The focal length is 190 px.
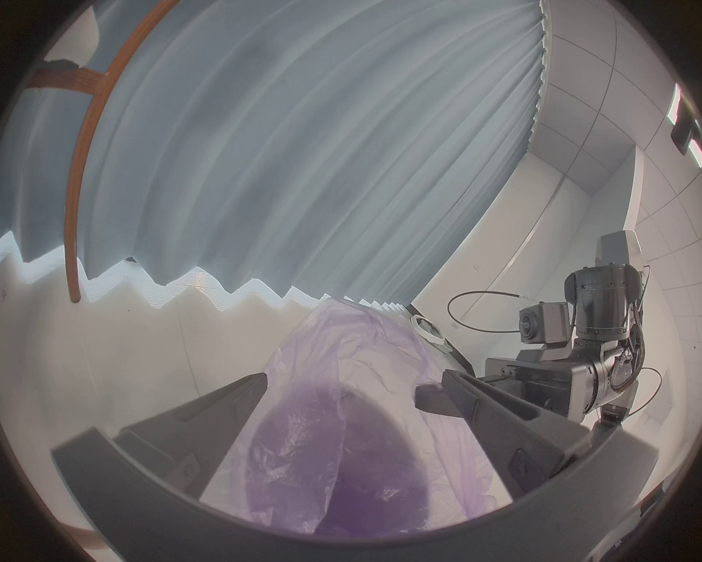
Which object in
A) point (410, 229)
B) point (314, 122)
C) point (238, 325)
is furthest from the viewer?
point (410, 229)

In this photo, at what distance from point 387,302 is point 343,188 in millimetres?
1143

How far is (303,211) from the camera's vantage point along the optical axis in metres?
0.542

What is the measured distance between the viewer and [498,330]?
5.608 ft

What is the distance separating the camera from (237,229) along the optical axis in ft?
1.471

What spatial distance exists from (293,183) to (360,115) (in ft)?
0.797

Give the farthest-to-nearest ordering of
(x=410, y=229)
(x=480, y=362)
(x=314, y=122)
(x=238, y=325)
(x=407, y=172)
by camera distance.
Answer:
(x=480, y=362) → (x=410, y=229) → (x=407, y=172) → (x=238, y=325) → (x=314, y=122)

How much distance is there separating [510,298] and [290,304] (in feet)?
7.125

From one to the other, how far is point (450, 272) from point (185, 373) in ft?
7.414

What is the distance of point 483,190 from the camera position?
4.282 feet

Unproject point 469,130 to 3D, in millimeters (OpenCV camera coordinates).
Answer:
(562, -713, 654)

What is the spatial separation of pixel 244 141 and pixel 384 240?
27.65 inches

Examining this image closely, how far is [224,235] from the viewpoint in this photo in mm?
430

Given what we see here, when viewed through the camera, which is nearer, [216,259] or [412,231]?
[216,259]

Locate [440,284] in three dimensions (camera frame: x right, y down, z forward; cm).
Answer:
(102.1, 3.1, 202.9)

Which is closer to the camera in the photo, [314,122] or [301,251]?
[314,122]

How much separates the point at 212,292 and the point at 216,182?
1.050 feet

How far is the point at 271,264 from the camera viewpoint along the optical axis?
602 millimetres

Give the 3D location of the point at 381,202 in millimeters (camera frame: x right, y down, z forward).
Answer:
(116, -297, 682)

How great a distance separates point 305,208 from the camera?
21.36 inches

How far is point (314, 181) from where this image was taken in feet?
1.589

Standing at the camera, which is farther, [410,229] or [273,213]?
[410,229]

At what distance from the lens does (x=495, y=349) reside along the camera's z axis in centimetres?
161.6
